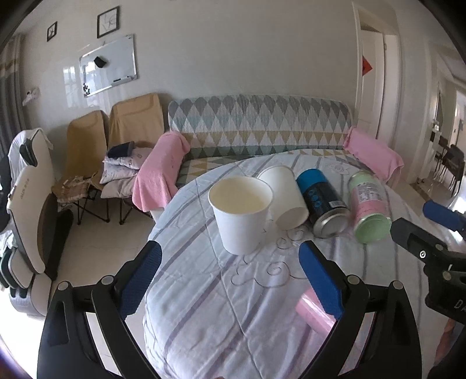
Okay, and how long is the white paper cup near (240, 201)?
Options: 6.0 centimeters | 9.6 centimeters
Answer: 9.6 centimeters
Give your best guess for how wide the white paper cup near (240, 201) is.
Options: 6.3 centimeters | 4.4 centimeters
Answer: 6.3 centimeters
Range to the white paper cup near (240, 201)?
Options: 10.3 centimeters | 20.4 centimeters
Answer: 20.4 centimeters
